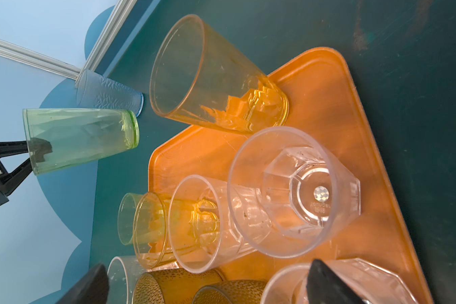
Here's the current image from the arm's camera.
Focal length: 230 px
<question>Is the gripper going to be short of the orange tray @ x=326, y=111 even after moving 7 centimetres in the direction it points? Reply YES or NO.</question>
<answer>YES.</answer>
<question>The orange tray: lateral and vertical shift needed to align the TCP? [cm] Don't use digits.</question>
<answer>Right by thirteen centimetres, up by one centimetre.</answer>
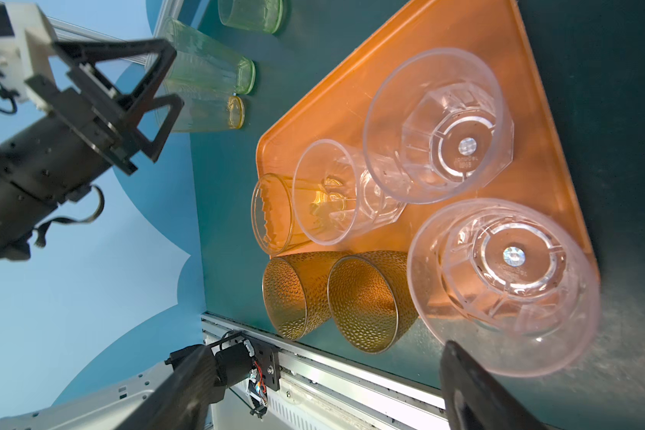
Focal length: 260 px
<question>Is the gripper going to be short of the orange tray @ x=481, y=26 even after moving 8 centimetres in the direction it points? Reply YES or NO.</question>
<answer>YES.</answer>
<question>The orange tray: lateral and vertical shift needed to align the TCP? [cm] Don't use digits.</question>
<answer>Right by thirteen centimetres, up by twelve centimetres.</answer>
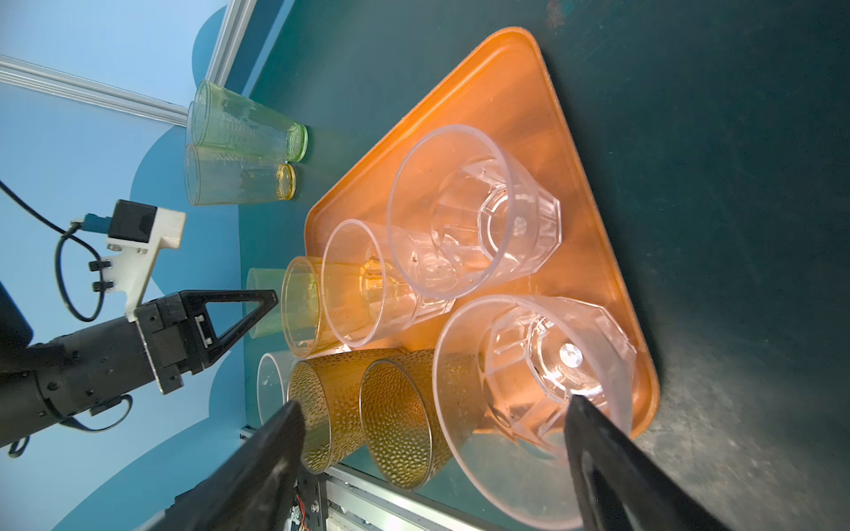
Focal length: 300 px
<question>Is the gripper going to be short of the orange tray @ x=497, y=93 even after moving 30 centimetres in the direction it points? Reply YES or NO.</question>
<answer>NO.</answer>
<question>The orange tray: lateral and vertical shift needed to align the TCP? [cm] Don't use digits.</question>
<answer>Right by six centimetres, up by eight centimetres.</answer>
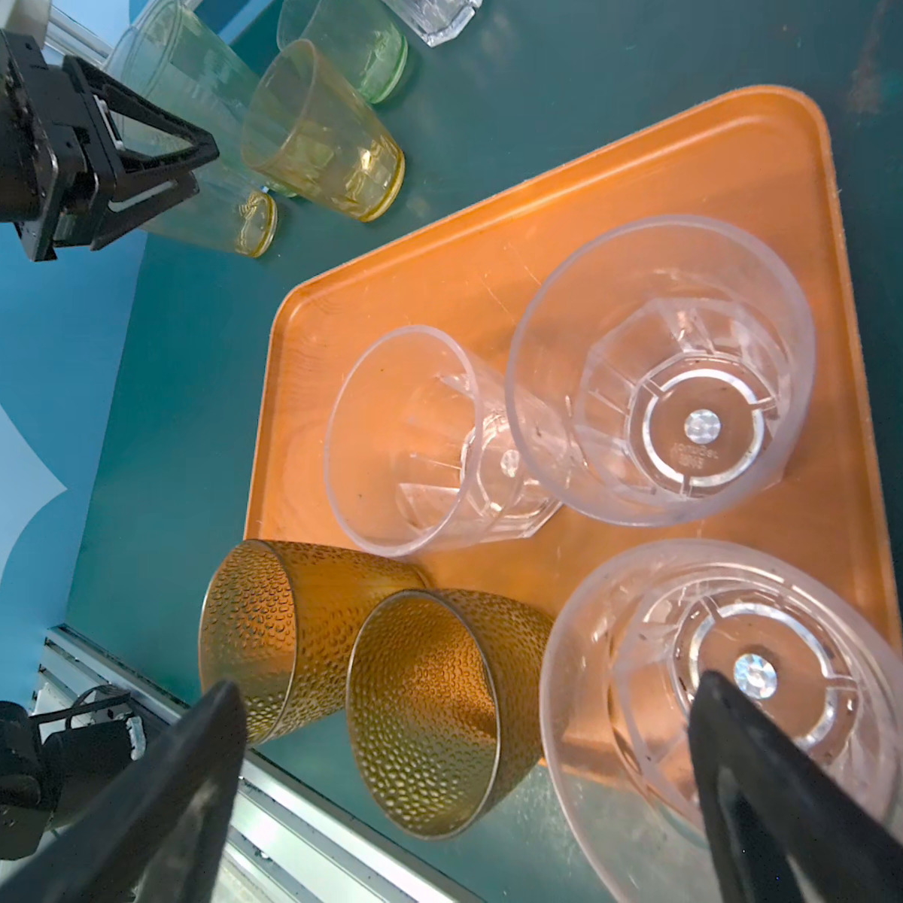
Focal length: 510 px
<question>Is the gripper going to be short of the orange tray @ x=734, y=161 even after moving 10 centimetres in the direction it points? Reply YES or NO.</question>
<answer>YES.</answer>
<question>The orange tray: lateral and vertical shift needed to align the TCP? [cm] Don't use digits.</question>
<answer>Right by thirteen centimetres, up by eight centimetres.</answer>
